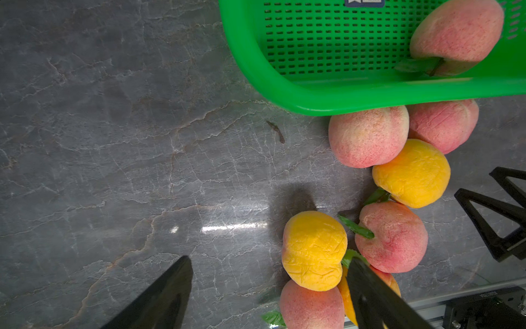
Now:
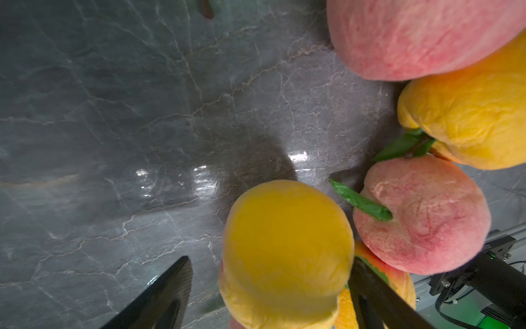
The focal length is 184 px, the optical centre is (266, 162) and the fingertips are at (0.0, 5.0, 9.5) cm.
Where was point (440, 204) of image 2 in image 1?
[393, 225]
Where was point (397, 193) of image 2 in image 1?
[374, 221]
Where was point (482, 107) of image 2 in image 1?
[397, 178]
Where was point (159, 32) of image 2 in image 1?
[264, 148]
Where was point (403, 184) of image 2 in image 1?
[376, 216]
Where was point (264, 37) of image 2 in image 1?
[303, 147]
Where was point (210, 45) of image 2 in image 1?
[281, 152]
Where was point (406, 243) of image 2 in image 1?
[381, 249]
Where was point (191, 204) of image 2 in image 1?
[264, 223]
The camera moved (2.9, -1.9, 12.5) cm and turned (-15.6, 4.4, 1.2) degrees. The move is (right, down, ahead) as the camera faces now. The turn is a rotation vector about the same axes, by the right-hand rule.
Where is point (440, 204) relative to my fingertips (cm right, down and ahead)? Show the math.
Match in image 1: (393, 225)
Lens distortion: small
With the camera's turn undone = (393, 225) rotated by (15.6, -4.4, -1.2) degrees = (368, 169)
Shift in x = 368 - 440 = -72 px
Pixels from centre = 368 - 266 = 102 px
Depth = (focal length * move right - pixels from centre * move ahead) / shift = (184 * 2.9 - 102 * 12.5) / (-72) = (533.6 - 1275) / (-72) = -741.4 / (-72) = 10.3 cm
Right of the camera ~ 9.8 cm
Down from the camera ~ 2.2 cm
From the fingertips = (right, down, depth) - fingertips = (9.8, 2.2, 10.3) - (0.0, 5.0, 9.5) = (9.8, -2.8, 0.8) cm
Between the fingers? no
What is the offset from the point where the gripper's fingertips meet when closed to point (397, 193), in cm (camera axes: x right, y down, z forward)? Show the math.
Match in image 1: (374, 221)
Lens distortion: small
With the camera's turn undone = (374, 221) rotated by (15.6, -4.4, -1.2) degrees = (352, 166)
Shift in x = 352 - 397 = -45 px
Pixels from centre = 352 - 266 = 86 px
Depth = (focal length * move right - pixels from centre * move ahead) / shift = (184 * 2.9 - 86 * 12.5) / (-45) = (533.6 - 1075) / (-45) = -541.4 / (-45) = 12.0 cm
Right of the camera = (x - centre x) * depth / focal length = (397 - 266) * 12.0 / 184 = 8.5 cm
Down from the camera = (y - centre y) * depth / focal length = (193 - 162) * 12.0 / 184 = 2.0 cm
From the fingertips = (right, down, depth) - fingertips = (8.5, 2.0, 12.0) - (0.0, 5.0, 9.5) = (8.5, -3.0, 2.5) cm
Between the fingers? no
